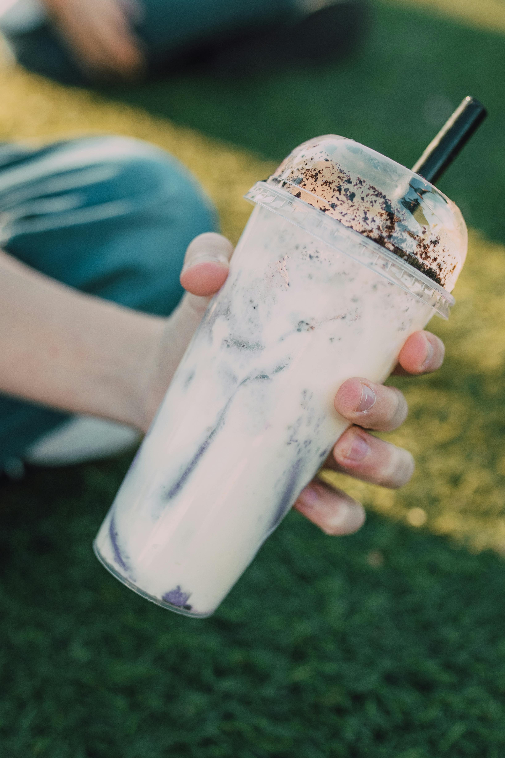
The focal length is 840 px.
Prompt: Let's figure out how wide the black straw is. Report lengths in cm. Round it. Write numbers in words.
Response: One centimetre

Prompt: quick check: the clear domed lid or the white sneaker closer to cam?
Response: The clear domed lid

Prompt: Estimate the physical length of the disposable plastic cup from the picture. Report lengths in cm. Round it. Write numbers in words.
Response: Twenty centimetres

